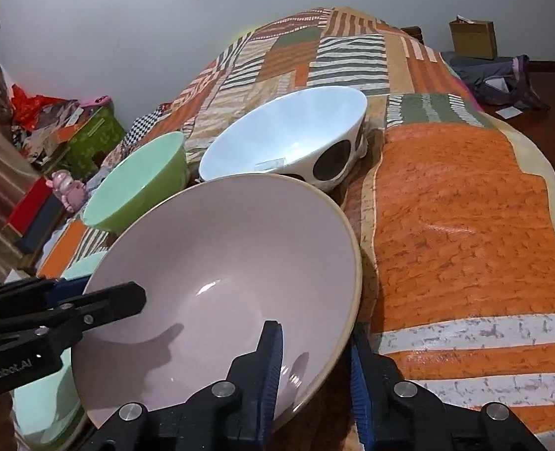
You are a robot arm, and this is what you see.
<question>How much farther off is the spot at pixel <394, 131> than the spot at pixel <280, 240>?
Options: 5.7 centimetres | 3.3 centimetres | 1.9 centimetres | 9.7 centimetres</question>
<answer>5.7 centimetres</answer>
<question>How much farther off is the spot at pixel <384, 56> than the spot at pixel <542, 373>?
Options: 36.1 centimetres | 18.1 centimetres</question>
<answer>36.1 centimetres</answer>
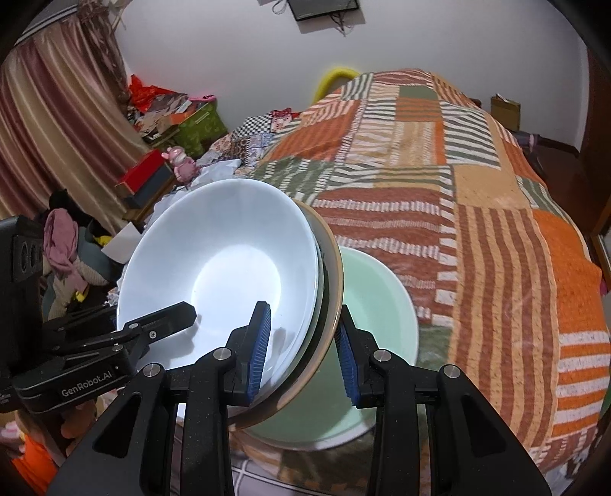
<question>How much farther off is the spot at pixel <472, 108> than the spot at pixel <429, 382>?
Options: 66.0 centimetres | 32.7 centimetres | 133.1 centimetres | 16.2 centimetres</question>
<answer>32.7 centimetres</answer>
